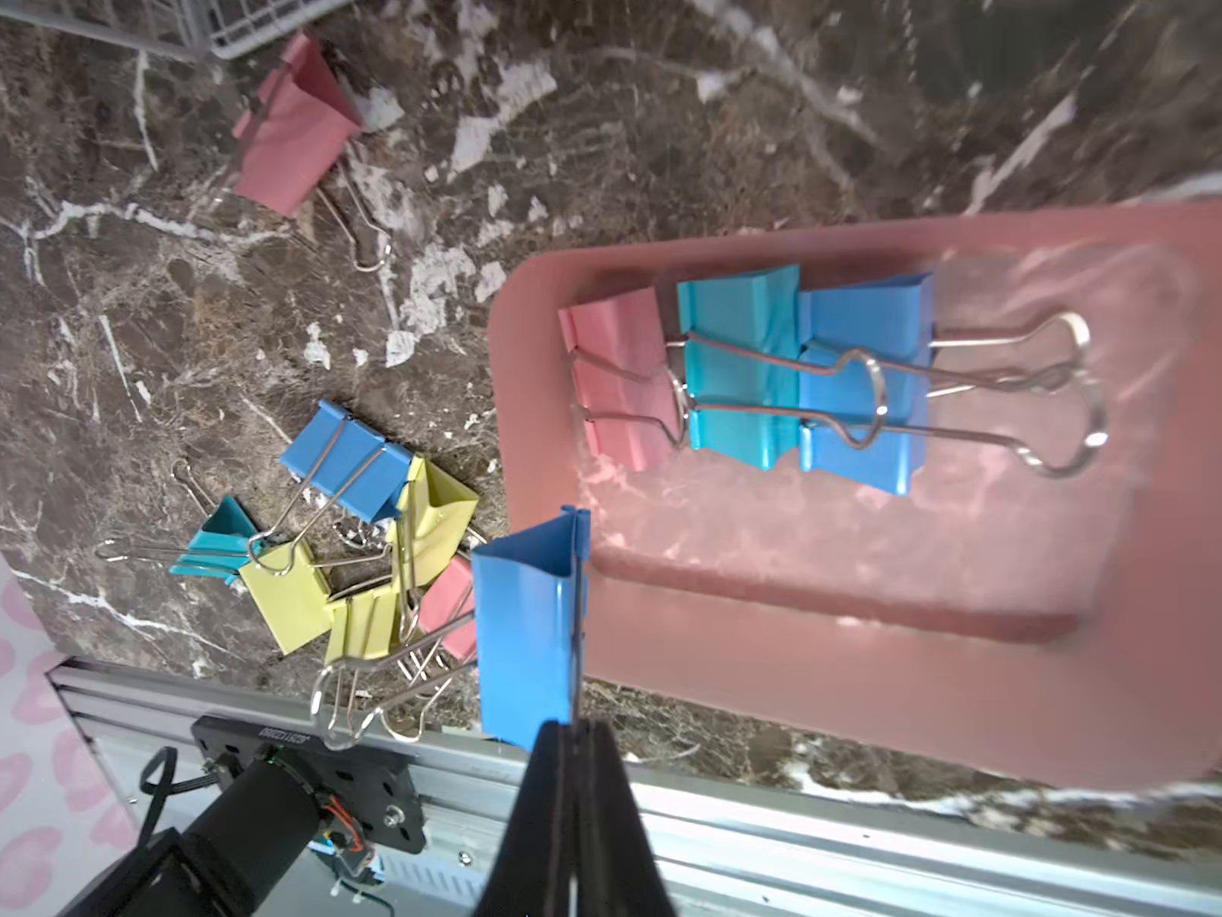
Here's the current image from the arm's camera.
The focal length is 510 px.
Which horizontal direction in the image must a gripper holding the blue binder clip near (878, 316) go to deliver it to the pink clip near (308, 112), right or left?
left

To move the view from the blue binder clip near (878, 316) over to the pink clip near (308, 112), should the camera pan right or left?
left

